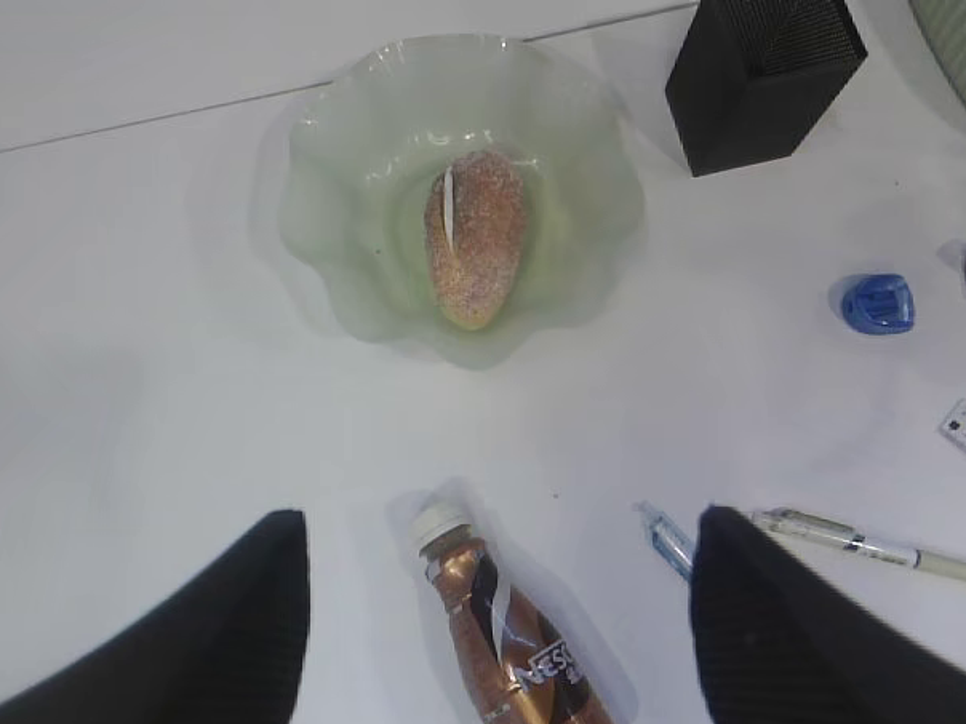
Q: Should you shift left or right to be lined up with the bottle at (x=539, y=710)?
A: The answer is right.
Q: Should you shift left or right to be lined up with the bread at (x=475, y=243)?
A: The answer is left.
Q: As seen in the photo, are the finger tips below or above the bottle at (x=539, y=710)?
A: The finger tips appear above the bottle at (x=539, y=710) in the photo.
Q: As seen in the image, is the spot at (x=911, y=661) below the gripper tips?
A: Yes.
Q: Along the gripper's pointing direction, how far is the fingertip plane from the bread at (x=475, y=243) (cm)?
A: Estimated 34.7 centimeters.
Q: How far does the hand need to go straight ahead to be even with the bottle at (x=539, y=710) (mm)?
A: Around 198 millimeters to go.
